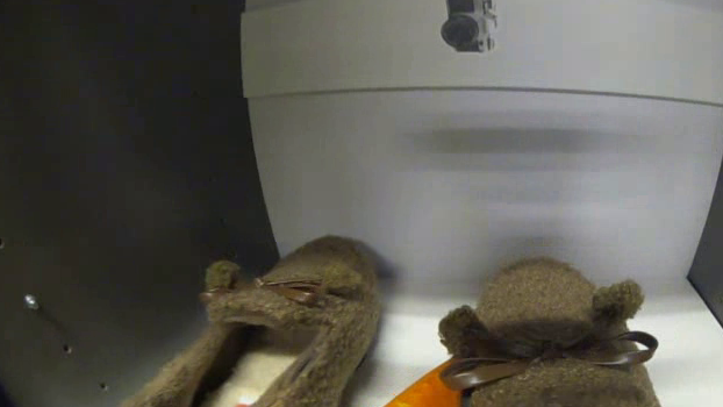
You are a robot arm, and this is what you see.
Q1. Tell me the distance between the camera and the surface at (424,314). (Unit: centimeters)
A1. 25 cm.

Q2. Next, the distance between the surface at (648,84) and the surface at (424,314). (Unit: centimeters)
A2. 22 cm.

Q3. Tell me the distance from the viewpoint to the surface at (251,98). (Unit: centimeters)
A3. 26 cm.

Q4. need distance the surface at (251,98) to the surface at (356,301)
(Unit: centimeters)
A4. 17 cm.

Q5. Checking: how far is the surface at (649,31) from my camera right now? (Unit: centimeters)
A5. 15 cm.

